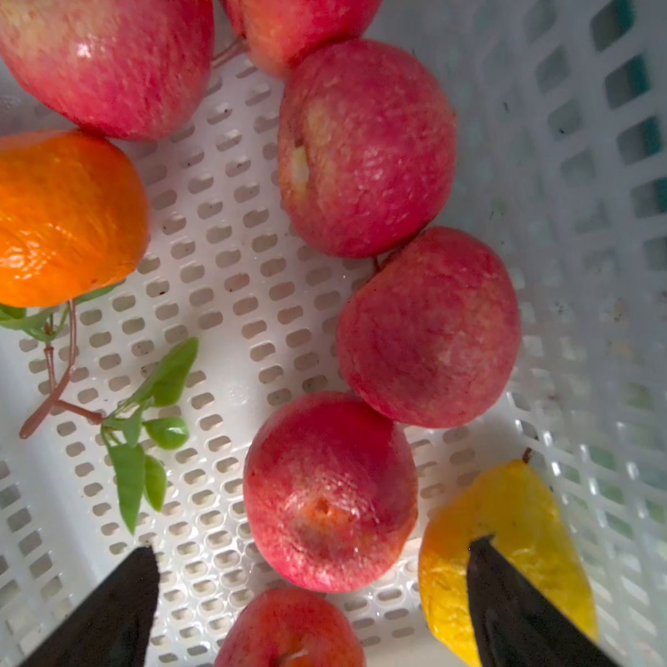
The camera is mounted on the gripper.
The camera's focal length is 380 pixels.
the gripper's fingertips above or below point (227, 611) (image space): above
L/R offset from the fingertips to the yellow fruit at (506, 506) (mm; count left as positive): -69
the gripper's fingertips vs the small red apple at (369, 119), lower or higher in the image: lower
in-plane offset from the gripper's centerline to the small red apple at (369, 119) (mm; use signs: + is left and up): [-17, 93]
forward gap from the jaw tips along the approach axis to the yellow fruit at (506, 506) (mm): 27
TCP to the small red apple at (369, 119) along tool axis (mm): 41
